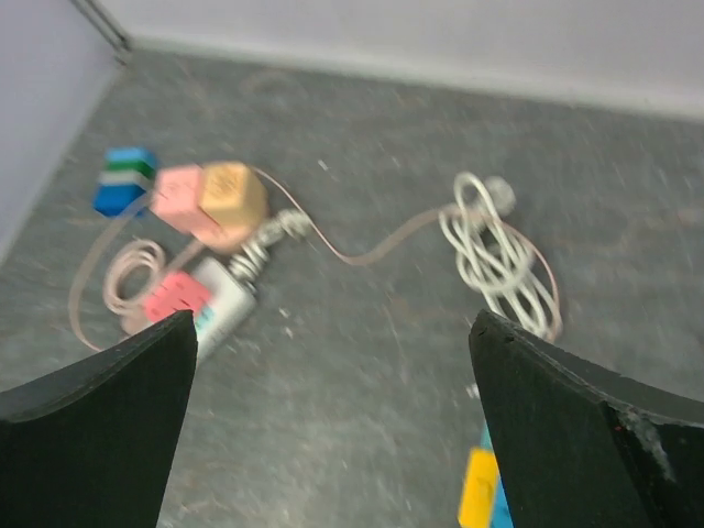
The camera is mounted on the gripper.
More than 1000 millimeters between the camera and the surface at [572, 69]?
Options: No | Yes
Answer:
No
How far back from the lens is the surface at [457, 218]?
Options: 531 millimeters | 771 millimeters
Answer:
531 millimeters
the surface at [320, 233] vs the surface at [525, 306], which is further away
Options: the surface at [320, 233] | the surface at [525, 306]
Answer:
the surface at [320, 233]
Guess how far the surface at [663, 345] is from the lens.
Options: 66 millimeters | 238 millimeters | 126 millimeters | 451 millimeters
Answer:
451 millimeters
Distance of the surface at [597, 248] relative to the surface at [457, 218]?
Options: 14 millimeters | 31 millimeters | 67 millimeters | 146 millimeters
Answer:
146 millimeters
Depth to the surface at [623, 57], please.
Options: 1031 millimeters | 515 millimeters | 2064 millimeters | 257 millimeters
Answer:
515 millimeters
Give me the range from the camera to the surface at [597, 248].
Options: 272 millimeters | 499 millimeters
Answer:
499 millimeters
